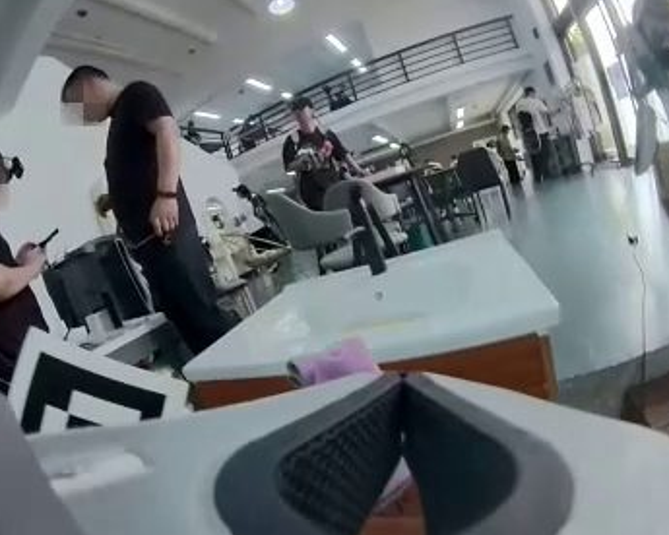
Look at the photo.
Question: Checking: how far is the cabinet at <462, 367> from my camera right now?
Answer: 0.34 metres from the camera.

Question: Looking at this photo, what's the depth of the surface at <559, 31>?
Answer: The depth is 3.01 metres.

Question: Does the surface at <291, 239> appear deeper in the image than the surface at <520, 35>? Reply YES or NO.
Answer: NO

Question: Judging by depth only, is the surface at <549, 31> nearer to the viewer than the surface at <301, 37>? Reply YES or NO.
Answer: YES

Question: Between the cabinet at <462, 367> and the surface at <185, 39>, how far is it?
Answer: Estimated: 7.30 metres.

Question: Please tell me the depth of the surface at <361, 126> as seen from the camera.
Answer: I'd say 6.00 metres.

